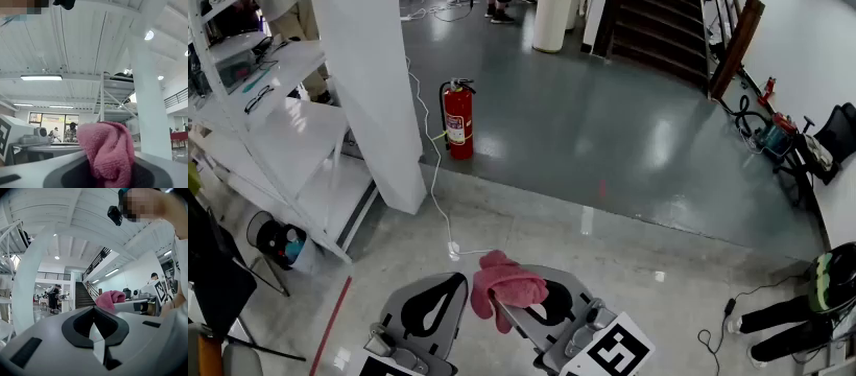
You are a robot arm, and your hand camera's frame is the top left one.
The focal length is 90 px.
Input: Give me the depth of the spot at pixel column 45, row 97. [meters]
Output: I'd estimate 4.806 m.
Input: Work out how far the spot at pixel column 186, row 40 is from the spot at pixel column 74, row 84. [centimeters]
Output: Somewhere around 709.5 cm.
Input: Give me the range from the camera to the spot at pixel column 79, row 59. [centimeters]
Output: Roughly 232.3 cm from the viewpoint.
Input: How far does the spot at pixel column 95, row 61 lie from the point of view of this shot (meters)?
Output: Close to 2.349 m.
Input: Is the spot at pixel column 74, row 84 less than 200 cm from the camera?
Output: No.
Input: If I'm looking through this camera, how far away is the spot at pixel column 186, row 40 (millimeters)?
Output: That's 3826 mm.
